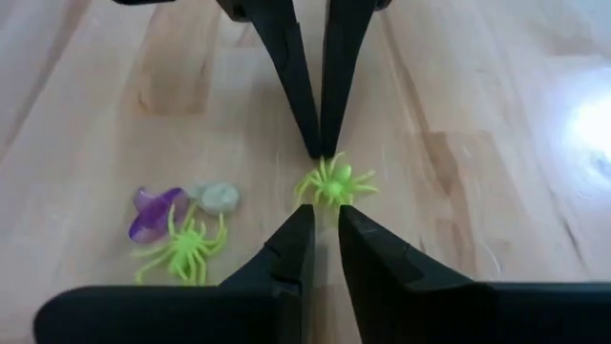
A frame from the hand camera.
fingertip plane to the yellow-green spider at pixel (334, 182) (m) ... 0.018
